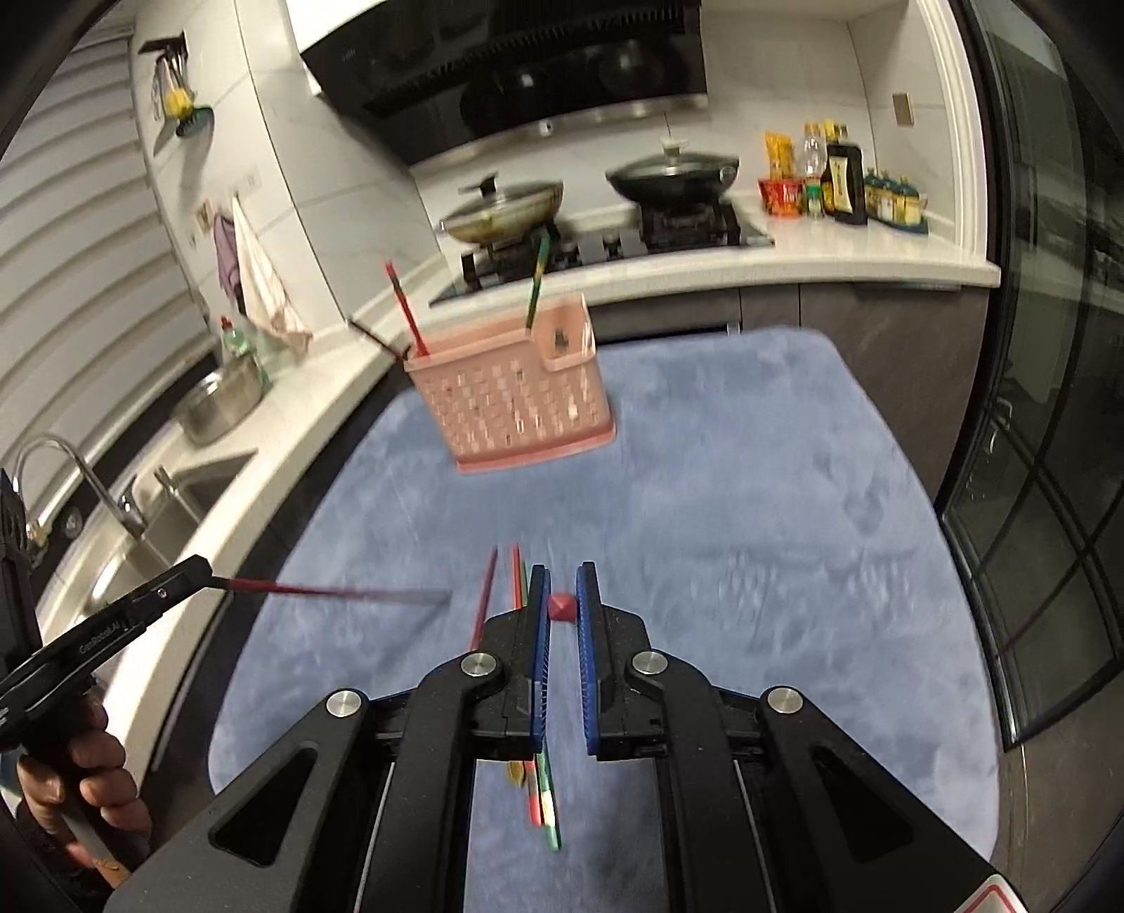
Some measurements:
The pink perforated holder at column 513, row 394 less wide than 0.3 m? yep
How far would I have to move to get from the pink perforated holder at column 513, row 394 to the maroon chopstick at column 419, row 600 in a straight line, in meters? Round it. Approximately 0.22 m.
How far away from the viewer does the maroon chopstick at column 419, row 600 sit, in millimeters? Depth: 372 mm.
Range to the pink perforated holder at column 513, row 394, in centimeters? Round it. Roughly 42 cm from the viewpoint.
